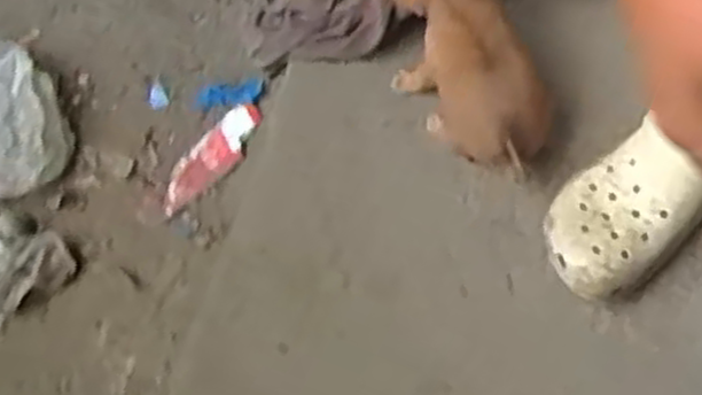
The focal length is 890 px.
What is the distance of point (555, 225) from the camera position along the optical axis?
2.502 feet

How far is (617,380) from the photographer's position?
756mm

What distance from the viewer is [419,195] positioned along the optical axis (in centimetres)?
83.5

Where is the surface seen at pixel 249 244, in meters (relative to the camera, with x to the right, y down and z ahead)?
(-0.091, 0.042, 0.841)

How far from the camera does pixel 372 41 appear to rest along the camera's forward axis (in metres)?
0.878

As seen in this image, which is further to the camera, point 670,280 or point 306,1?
point 306,1

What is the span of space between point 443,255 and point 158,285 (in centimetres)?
26.4

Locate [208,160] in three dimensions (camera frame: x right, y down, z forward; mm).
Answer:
(-140, -38, 907)

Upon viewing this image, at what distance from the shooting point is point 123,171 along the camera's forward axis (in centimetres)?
91.1

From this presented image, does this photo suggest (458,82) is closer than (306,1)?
Yes

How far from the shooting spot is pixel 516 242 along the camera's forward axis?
2.681 feet

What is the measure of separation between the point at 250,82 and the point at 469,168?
246 millimetres

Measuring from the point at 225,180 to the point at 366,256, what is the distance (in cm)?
16.8

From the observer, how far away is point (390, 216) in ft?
2.712

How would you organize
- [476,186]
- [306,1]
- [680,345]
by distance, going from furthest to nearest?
[306,1] → [476,186] → [680,345]

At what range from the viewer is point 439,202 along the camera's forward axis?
83.3 cm

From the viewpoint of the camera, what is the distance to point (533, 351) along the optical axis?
0.774 meters

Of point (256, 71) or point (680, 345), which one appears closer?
point (680, 345)

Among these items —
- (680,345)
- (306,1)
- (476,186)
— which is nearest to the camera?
(680,345)

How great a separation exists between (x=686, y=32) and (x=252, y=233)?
0.592 m

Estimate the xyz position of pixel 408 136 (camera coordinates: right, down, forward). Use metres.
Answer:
(0.056, -0.059, 0.858)

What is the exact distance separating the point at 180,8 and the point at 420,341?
0.461 meters

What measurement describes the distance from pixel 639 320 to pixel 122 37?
60.2 cm
